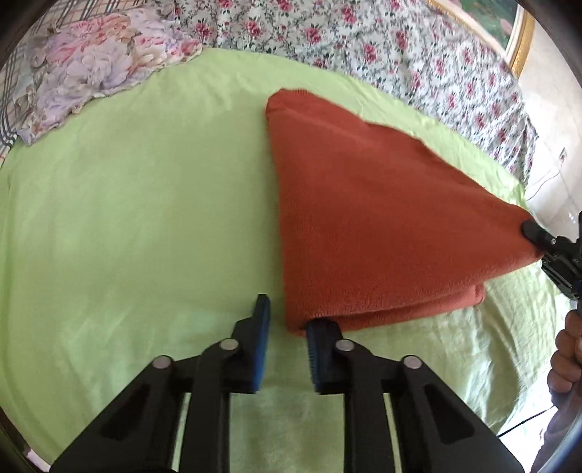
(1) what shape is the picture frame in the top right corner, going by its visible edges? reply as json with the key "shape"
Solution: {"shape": "rectangular"}
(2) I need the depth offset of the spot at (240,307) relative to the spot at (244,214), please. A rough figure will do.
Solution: -4 centimeters.
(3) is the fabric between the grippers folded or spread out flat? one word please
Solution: folded
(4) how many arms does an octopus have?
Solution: an octopus has eight arms.
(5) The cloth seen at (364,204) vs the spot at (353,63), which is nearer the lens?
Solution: It looks like the cloth seen at (364,204) is nearer.
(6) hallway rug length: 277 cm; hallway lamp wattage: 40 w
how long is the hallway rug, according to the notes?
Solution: 277 cm
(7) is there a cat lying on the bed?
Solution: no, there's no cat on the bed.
